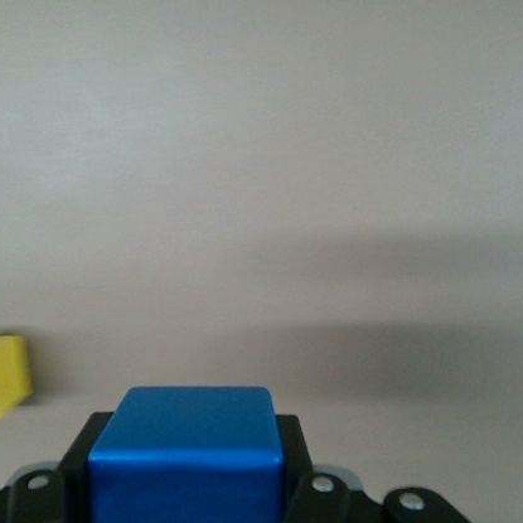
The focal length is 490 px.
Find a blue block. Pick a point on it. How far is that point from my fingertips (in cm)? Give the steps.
Where the fingertips would meet: pixel (197, 441), depth ~ 16.4 cm
Blue block: pixel (183, 475), depth ~ 11.8 cm
Ahead = object depth - fingertip depth = 11.8 - 16.4 = -4.6 cm
Right of the fingertips ~ -0.1 cm
Down from the fingertips ~ -0.8 cm
Distance = sqrt(ahead**2 + right**2 + down**2) = sqrt((-4.6)**2 + (-0.1)**2 + (-0.8)**2) = 4.7 cm
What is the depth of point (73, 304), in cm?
37.0
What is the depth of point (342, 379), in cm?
35.9
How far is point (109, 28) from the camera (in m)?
0.331
